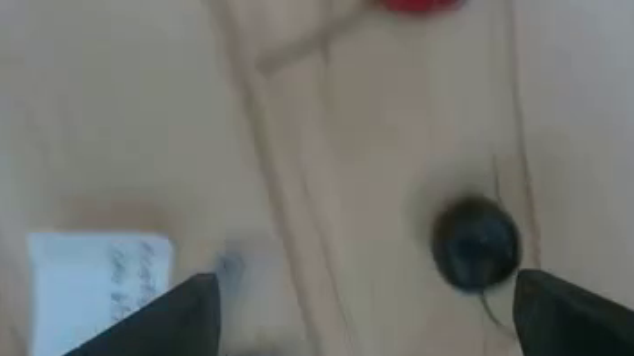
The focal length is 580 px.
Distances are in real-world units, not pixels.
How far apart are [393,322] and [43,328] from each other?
98mm

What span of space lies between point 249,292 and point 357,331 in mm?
35

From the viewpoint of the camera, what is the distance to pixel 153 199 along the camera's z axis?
0.152m

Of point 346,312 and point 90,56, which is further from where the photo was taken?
point 346,312

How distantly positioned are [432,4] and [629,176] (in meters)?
0.084

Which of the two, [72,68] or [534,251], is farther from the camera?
[534,251]

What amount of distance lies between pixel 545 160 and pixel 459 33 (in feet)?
0.146

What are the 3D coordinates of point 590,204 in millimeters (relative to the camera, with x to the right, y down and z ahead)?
(80, 8, 170)

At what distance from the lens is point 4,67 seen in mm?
138

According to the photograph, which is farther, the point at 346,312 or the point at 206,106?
the point at 346,312

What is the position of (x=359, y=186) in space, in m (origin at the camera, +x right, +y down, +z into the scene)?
(0.011, 0.003, 0.159)

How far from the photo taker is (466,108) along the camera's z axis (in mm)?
157

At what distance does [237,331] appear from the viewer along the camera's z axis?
0.166m

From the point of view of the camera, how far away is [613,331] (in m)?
0.078

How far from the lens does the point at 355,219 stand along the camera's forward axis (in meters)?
0.162

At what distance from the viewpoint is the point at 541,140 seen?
162 millimetres

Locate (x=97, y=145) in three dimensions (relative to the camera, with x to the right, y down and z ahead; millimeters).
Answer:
(-55, -8, 146)

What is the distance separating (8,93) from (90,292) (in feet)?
0.178

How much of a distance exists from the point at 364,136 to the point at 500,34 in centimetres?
4.4

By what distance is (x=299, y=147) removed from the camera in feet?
0.504

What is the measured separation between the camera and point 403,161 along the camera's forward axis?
0.159 metres
